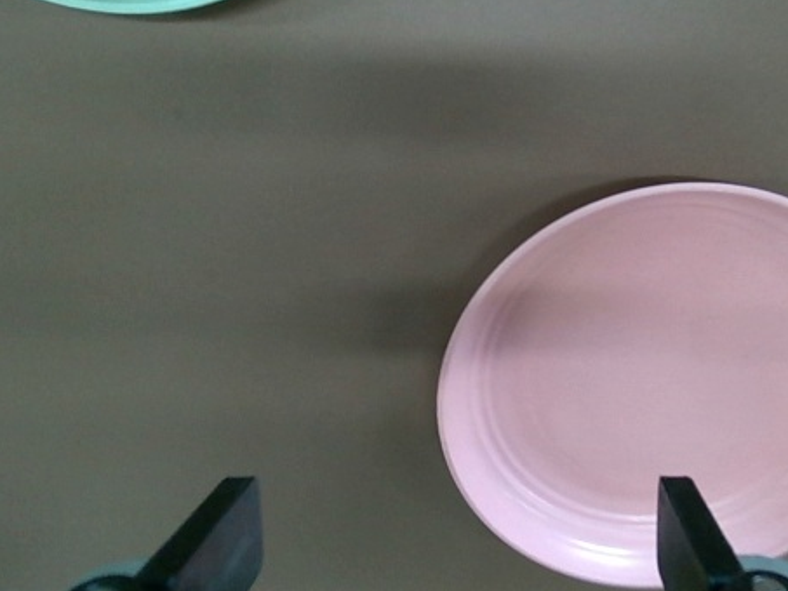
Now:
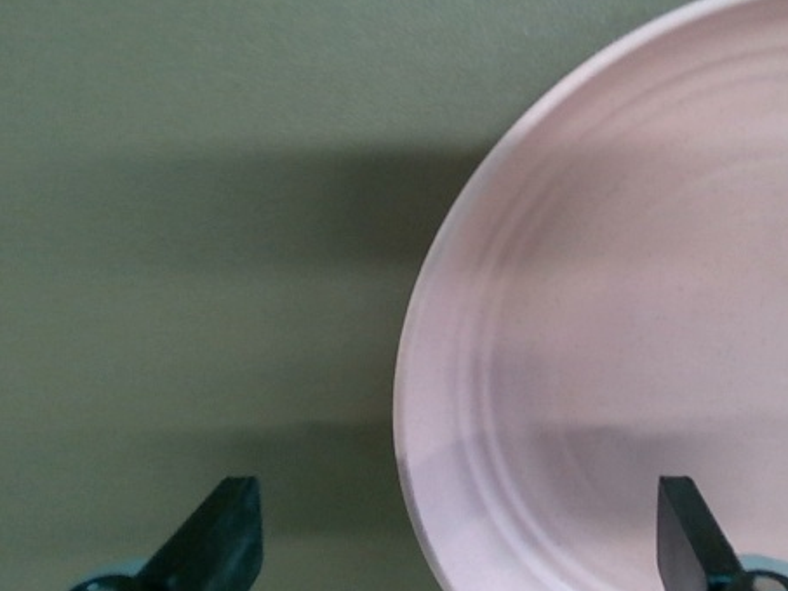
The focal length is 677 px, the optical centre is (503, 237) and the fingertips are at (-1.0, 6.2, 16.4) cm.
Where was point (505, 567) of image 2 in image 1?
[492, 477]
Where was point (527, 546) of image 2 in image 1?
[506, 466]
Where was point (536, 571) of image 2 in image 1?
[510, 479]
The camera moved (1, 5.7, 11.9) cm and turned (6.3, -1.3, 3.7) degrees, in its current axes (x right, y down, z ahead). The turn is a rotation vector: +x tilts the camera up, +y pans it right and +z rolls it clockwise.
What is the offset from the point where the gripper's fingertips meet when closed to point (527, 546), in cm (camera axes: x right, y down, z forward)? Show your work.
Match in image 1: (506, 466)
Lens distortion: small
Corrected for the turn = (506, 466) rotated by (-6.3, 1.3, -3.7) degrees = (540, 551)
Shift in x = 540 − 527 = 13 px
Pixels from centre = 540 − 503 = 37 px
Depth = (focal length × move right − pixels from centre × move ahead) ÷ shift = (677 × 1 − 37 × 11.9) ÷ 13 = (677 − 440.3) ÷ 13 = 236.7 ÷ 13 = 18.2 cm
Right of the camera = (x − centre x) × depth ÷ focal length = (527 − 503) × 18.2 ÷ 677 = 0.6 cm
Down from the camera = (y − centre y) × depth ÷ focal length = (546 − 237) × 18.2 ÷ 677 = 8.3 cm
From the fingertips = (right, down, depth) − fingertips = (0.6, 8.3, 18.2) − (-1.0, 6.2, 16.4) = (1.6, 2.1, 1.8) cm
Would closing now pinch that exact spot? no
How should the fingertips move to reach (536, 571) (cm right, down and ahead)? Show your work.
Match in image 1: (510, 479)
Lens distortion: small
Corrected for the turn = (510, 479) rotated by (-6.3, 1.3, -3.7) degrees = (545, 565)
Shift in x = 545 − 536 = 9 px, too small to triangulate
Depth ≈ 17.7 cm
Right of the camera = (x − centre x) × depth ÷ focal length = (536 − 503) × 17.7 ÷ 677 = 0.9 cm
Down from the camera = (y − centre y) × depth ÷ focal length = (571 − 237) × 17.7 ÷ 677 = 8.7 cm
From the fingertips = (right, down, depth) − fingertips = (0.9, 8.7, 17.7) − (-1.0, 6.2, 16.4) = (1.9, 2.5, 1.3) cm
Would closing now pinch that exact spot? no
